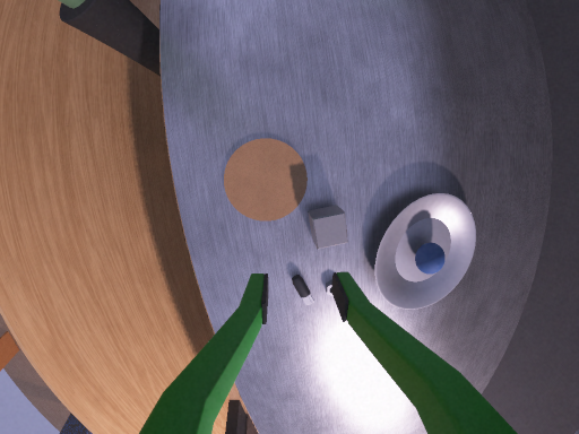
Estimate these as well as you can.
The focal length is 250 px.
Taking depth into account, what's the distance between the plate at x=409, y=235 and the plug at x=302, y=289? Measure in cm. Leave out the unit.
16.0
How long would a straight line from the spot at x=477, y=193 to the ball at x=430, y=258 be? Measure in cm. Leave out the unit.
14.2
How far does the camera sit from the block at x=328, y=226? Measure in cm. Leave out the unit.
26.6
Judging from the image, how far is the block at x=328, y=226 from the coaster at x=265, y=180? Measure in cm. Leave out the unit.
8.7
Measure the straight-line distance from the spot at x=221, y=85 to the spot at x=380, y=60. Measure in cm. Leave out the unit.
19.3
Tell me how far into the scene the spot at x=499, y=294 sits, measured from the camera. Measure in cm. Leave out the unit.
37.3
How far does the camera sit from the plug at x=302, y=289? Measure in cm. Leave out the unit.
31.1
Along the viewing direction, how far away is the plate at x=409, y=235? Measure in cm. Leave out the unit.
31.3
